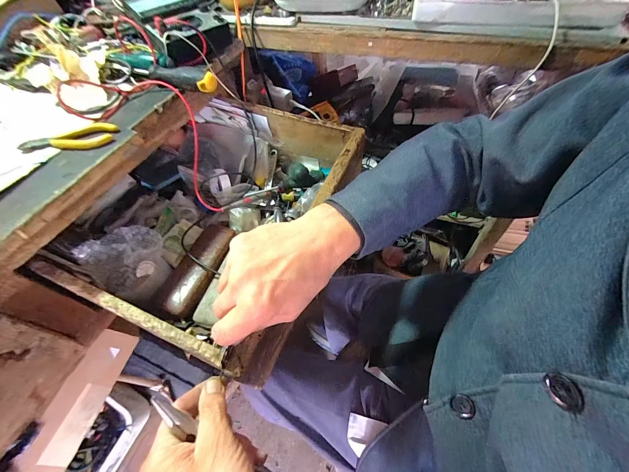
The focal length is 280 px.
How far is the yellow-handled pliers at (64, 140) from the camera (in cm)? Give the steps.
Edge pixels: (22, 153), (118, 126)
Physical size across the line of sight ~ 11.5 cm
Size in the image = sqrt((118 - 22)**2 + (153 - 126)**2) = 100 px
Distance = focal length * physical size / size in the image = 280 * 11.5 / 100 = 32.2 cm
